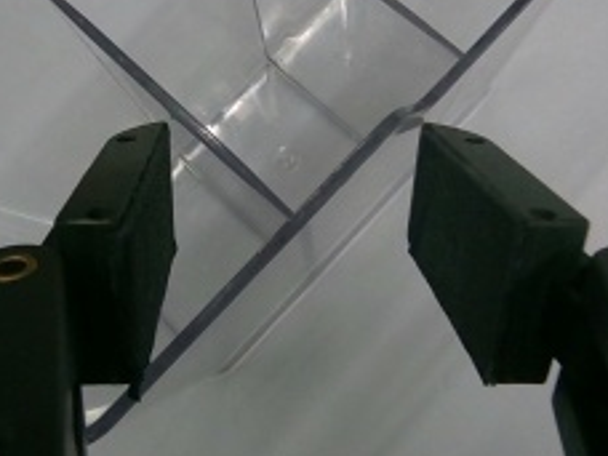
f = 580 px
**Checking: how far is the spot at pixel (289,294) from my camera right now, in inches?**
Looks like 6.4 in.

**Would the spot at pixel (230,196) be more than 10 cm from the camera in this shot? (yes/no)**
yes

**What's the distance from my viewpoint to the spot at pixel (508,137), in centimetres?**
Roughly 17.8 cm.

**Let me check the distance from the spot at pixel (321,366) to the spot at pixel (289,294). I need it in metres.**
Straight line: 0.023 m.

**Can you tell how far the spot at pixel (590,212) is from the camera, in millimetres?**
I'd estimate 172 mm.

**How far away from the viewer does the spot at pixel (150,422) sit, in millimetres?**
That's 167 mm.

